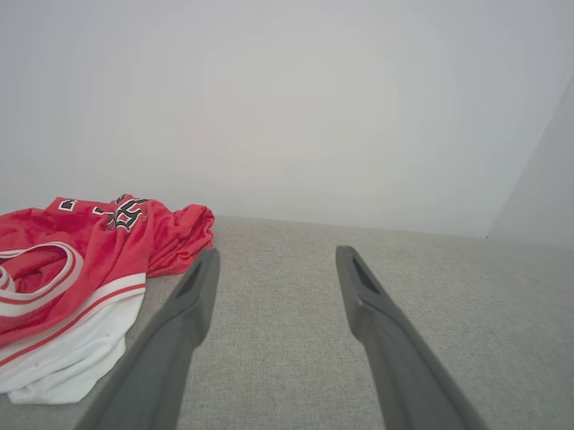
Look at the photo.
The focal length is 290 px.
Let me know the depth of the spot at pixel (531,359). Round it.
~28 centimetres

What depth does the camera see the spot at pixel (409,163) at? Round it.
~66 centimetres

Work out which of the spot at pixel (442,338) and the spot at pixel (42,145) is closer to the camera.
The spot at pixel (442,338)

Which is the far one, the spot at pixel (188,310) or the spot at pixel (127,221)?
The spot at pixel (127,221)

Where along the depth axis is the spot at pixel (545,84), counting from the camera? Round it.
~61 centimetres

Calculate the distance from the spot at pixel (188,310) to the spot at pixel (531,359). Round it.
~35 centimetres

